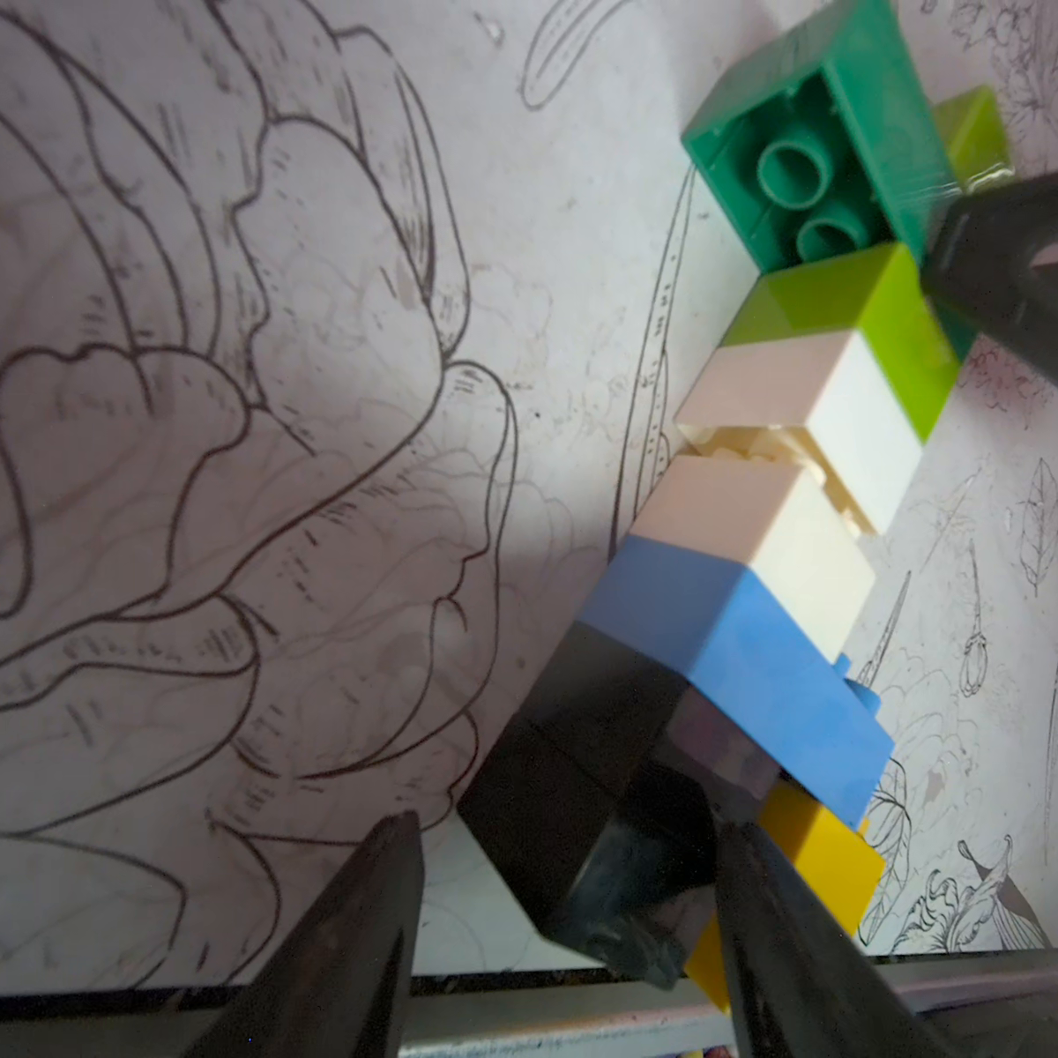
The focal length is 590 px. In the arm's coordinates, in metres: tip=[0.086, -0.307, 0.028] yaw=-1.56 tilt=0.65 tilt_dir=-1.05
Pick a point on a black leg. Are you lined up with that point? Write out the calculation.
Black leg: pixel (575, 759)
Where the gripper would land if lowered straight down: (572, 855)
Error right in the picture ≈ 0.002 m
Error up in the picture ≈ 0.013 m
Picture right, in the arm's axes = (cos(yaw), sin(yaw)) = (cos(-1.56), sin(-1.56)) = (0.011, -1.000)
Picture up, in the arm's axes = (-sin(yaw), cos(yaw)) = (1.000, 0.011)
Move = error right × picture right + error up × picture up = 0.002 × (0.011, -1.000) + 0.013 × (1.000, 0.011) = (0.013, -0.002) m
Goal = tip + move = (0.086, -0.307) + (0.013, -0.002) = (0.099, -0.309) m
Length of the move = √(0.013² + (-0.002)²) = 0.013 m
Lined up (within 0.02 m)? 0.013 < 0.02, so yes
